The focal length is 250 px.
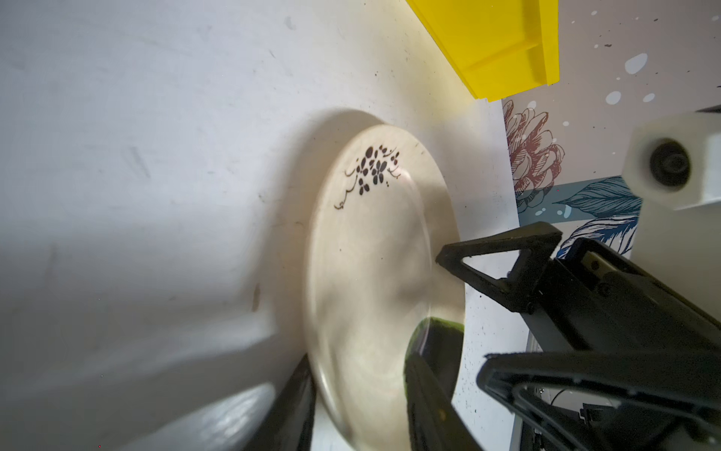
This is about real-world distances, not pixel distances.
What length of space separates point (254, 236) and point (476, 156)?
0.341 meters

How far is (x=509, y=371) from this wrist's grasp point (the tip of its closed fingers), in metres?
0.059

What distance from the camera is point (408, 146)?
15.2 cm

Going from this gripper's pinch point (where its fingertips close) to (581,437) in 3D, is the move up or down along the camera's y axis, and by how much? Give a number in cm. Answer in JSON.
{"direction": "down", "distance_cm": 3.3}

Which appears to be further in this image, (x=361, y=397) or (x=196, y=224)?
(x=361, y=397)

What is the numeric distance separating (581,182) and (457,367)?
628 mm

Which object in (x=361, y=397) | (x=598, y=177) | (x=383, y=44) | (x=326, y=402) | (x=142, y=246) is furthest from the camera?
(x=598, y=177)

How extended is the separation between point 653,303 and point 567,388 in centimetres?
6.2

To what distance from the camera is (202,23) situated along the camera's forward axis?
77 mm

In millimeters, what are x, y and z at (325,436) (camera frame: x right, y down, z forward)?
(-13, 80, 100)

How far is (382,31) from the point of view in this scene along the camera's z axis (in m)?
0.170

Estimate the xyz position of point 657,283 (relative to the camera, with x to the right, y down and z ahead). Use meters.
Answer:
(0.151, 0.030, 0.128)

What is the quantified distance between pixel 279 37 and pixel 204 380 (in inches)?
4.45

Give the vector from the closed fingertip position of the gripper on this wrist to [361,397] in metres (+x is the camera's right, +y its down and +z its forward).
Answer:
(0.001, 0.022, 0.015)

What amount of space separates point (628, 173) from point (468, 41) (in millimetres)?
202

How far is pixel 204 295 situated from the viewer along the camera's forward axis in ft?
0.234

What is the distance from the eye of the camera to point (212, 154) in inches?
2.95

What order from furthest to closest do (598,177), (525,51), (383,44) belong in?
(598,177)
(525,51)
(383,44)

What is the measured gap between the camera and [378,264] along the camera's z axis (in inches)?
5.27

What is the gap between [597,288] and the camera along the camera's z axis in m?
0.141

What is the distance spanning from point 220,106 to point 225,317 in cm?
6.0

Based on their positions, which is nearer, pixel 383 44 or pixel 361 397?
pixel 361 397

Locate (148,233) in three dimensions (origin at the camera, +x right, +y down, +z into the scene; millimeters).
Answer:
(-51, 3, 62)

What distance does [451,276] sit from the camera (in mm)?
193

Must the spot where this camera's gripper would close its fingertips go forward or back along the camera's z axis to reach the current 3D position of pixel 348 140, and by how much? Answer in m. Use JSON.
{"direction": "forward", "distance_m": 0.033}

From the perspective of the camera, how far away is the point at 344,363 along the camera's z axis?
0.347 ft

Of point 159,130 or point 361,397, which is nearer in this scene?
point 159,130
